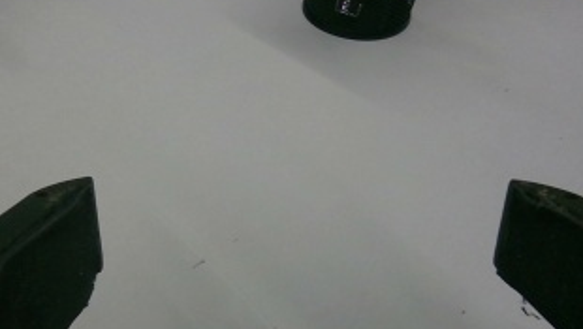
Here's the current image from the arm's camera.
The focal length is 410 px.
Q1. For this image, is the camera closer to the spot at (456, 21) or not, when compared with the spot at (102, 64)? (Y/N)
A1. N

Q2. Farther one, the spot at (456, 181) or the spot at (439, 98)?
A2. That would be the spot at (439, 98).

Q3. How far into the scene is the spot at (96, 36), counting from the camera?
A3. The camera is 0.281 m from the spot at (96, 36).

